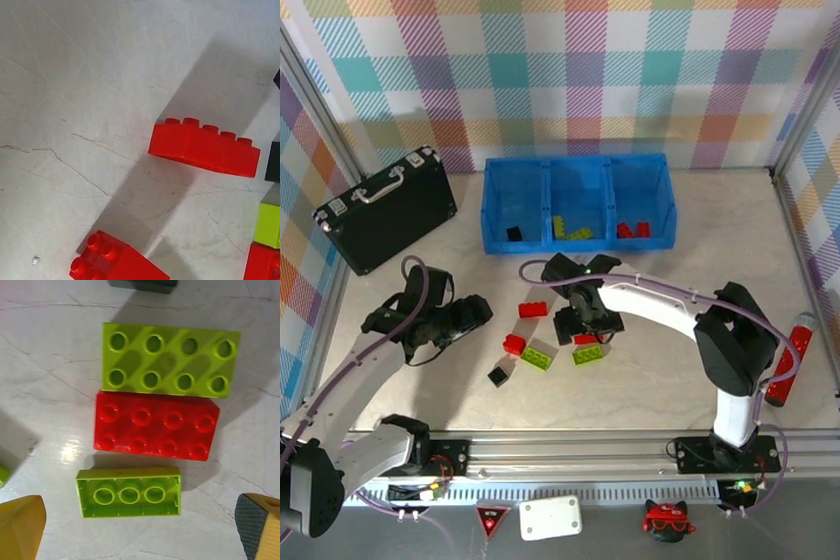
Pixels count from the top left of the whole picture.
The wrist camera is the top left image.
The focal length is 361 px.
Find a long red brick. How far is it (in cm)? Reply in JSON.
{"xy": [204, 147], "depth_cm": 20.3}
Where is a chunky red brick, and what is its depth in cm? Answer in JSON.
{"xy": [117, 274], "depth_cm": 18.4}
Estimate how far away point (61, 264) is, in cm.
20.3
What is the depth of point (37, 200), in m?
0.193
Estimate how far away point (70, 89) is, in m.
0.195
